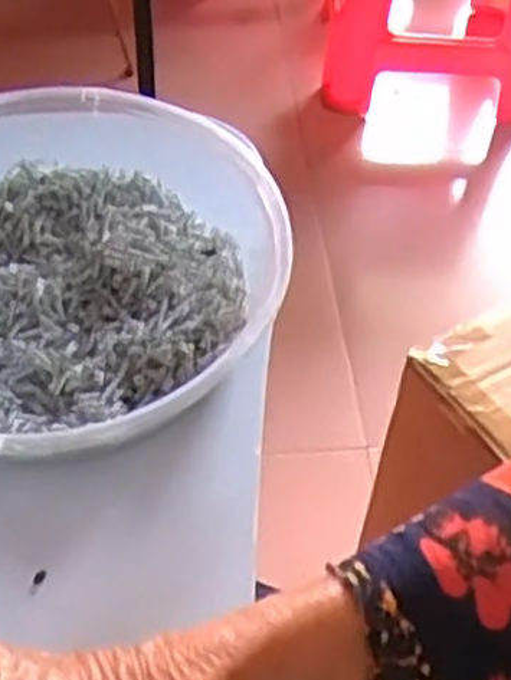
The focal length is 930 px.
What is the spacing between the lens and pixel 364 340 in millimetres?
1529

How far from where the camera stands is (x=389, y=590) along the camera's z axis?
27.5cm

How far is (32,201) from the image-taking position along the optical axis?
1.359 ft

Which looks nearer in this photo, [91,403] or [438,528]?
[438,528]

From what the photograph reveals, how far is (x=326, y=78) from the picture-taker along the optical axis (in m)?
1.658

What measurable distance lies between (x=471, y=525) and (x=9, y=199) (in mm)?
246

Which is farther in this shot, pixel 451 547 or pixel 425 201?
pixel 425 201

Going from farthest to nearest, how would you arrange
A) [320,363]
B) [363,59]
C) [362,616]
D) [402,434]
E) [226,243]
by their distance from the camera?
[363,59]
[320,363]
[402,434]
[226,243]
[362,616]

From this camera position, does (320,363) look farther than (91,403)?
Yes

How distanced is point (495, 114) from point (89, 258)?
1.400 meters

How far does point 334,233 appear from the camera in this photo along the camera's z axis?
4.956 feet

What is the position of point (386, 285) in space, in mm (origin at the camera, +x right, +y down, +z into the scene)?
(227, -96, 1608)

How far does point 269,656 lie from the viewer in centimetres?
26.2

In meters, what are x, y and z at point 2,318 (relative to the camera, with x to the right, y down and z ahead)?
(-0.103, -0.009, 0.379)

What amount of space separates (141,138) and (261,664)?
0.833 ft

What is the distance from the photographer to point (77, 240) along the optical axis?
41.1 centimetres

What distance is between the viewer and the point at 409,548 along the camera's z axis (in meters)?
0.284

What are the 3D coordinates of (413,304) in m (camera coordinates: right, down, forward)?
(0.282, -0.065, 1.654)

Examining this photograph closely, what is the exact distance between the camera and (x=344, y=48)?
1.610 m

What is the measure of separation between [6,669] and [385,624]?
0.344 ft

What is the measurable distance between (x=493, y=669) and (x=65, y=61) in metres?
1.625

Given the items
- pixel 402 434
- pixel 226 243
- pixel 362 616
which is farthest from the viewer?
pixel 402 434

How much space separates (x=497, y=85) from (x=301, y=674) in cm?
149.5
